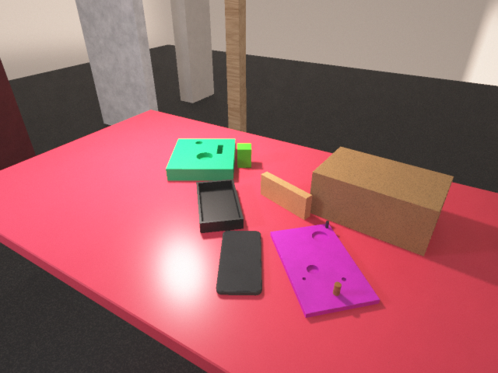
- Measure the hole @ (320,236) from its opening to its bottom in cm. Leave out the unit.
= 0.4
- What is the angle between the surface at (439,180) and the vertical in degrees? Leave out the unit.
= 90
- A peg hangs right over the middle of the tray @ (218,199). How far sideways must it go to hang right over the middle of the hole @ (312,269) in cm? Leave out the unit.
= 23.8
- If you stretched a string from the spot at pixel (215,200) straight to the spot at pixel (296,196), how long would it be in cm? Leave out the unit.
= 16.9
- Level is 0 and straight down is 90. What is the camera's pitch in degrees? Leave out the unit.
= 32
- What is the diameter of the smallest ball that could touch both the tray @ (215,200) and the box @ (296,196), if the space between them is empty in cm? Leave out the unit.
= 5.4
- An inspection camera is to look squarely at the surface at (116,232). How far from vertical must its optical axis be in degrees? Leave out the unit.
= 0
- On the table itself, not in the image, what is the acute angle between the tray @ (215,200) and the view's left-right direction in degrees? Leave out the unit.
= 80
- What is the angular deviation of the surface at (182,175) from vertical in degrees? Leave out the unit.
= 0
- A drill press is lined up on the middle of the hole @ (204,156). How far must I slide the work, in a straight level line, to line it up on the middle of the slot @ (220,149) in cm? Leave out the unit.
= 5.0
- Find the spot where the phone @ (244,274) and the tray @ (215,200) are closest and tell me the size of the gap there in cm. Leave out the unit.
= 0.8
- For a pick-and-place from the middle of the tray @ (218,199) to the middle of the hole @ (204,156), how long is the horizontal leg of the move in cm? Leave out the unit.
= 17.8
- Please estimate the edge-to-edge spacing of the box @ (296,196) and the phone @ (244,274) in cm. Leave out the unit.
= 9.3
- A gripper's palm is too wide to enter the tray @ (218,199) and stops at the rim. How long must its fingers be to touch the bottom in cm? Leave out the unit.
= 1.9
